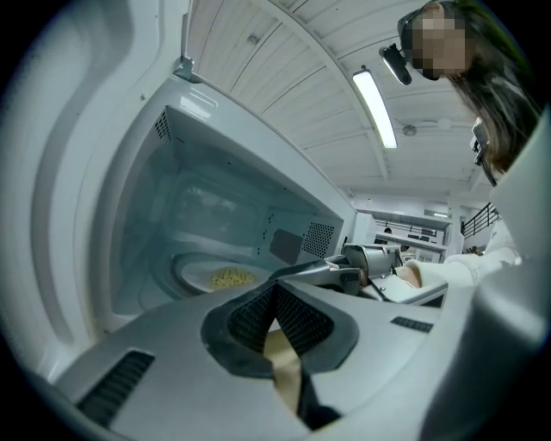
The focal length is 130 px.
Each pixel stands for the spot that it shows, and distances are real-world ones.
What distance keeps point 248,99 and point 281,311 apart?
279.9 cm

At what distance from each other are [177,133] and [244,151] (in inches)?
3.01

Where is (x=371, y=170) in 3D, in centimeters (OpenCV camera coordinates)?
(218.1, -111.4, 245.5)

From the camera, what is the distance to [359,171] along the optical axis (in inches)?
107.38

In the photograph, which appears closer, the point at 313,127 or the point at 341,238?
the point at 341,238

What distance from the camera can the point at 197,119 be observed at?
0.08 meters

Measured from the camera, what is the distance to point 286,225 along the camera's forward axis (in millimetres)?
342

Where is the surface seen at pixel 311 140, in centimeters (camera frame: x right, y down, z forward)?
(74.6, -163.2, 241.6)

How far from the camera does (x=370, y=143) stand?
1.80 meters

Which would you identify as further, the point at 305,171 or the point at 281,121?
the point at 281,121

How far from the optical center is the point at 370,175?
263.3 cm

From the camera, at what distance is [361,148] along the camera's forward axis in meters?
2.03

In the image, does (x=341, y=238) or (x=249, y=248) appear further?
(x=249, y=248)

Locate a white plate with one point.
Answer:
(203, 269)

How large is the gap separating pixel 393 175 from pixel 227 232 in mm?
3422

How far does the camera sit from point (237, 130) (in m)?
0.10

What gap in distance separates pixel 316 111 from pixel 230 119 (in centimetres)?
237.7

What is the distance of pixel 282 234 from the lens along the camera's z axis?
34.2cm
